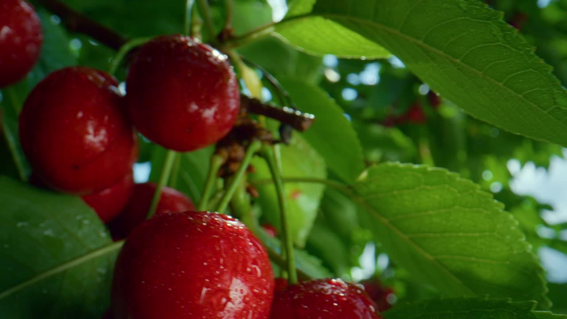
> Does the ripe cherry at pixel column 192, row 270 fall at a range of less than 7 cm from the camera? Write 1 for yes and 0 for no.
0
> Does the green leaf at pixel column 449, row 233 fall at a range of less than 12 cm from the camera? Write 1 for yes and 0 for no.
0
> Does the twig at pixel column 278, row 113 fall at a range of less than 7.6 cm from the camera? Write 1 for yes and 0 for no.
0
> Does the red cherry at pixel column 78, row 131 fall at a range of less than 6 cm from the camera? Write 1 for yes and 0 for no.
0
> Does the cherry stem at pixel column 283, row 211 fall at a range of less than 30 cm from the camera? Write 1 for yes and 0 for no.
1
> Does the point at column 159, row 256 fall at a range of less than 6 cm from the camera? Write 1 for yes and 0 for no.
0
